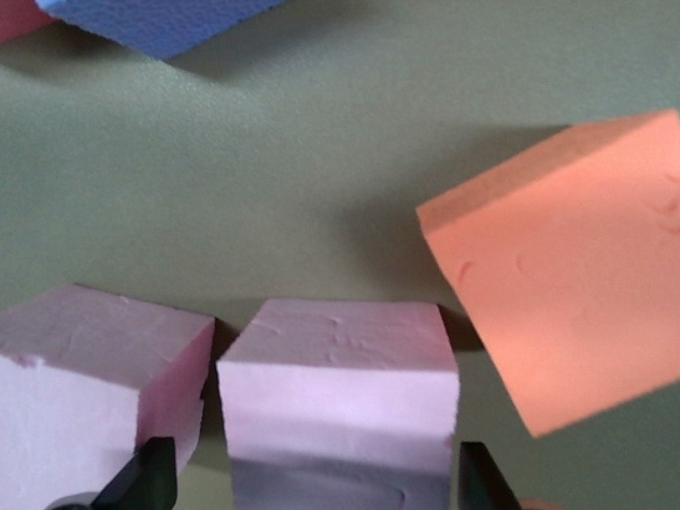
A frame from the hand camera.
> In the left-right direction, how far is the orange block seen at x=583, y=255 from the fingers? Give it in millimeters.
Roughly 65 millimeters to the right for the orange block seen at x=583, y=255.
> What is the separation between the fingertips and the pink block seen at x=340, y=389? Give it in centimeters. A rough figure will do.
That's about 5 centimeters.
